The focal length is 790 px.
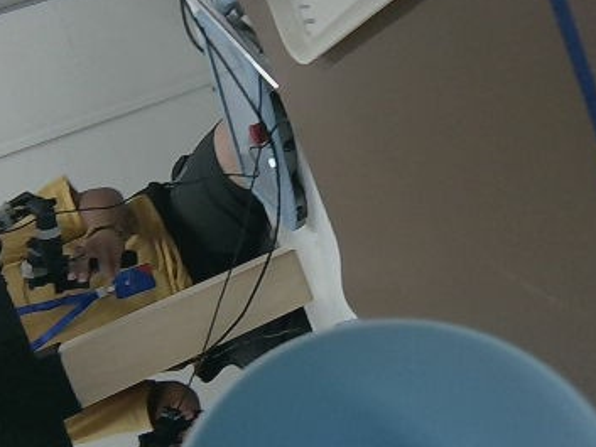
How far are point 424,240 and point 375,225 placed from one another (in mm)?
78

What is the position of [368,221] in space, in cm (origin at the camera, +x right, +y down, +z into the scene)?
(5.4, -0.1, 59.5)

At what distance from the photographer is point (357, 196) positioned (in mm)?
598

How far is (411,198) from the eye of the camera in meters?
0.51

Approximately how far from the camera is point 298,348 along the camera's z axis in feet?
0.63

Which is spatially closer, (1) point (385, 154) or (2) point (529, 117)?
(2) point (529, 117)

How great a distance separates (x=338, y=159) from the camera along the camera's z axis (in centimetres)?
60.6

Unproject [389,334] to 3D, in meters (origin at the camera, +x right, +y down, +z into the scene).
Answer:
(0.022, 0.027, 0.187)

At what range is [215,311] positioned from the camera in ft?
4.13

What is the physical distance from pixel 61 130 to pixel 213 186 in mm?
1127

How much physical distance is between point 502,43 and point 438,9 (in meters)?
0.05

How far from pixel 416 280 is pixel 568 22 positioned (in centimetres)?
28.2

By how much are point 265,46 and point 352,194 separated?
0.502 feet

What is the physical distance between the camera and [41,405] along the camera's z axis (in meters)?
1.19

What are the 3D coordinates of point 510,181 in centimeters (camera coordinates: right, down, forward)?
(10.5, -2.1, 38.3)

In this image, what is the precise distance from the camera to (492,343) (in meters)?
0.18

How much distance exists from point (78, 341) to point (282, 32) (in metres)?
0.80

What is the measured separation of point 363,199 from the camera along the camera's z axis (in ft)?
1.93

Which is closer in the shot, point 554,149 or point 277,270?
point 554,149

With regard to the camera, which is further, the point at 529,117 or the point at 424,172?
the point at 424,172

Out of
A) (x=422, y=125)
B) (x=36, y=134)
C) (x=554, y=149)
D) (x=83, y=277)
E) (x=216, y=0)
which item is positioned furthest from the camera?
(x=36, y=134)

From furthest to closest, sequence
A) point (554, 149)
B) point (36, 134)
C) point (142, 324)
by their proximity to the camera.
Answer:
1. point (36, 134)
2. point (142, 324)
3. point (554, 149)

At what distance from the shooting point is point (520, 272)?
1.345 ft
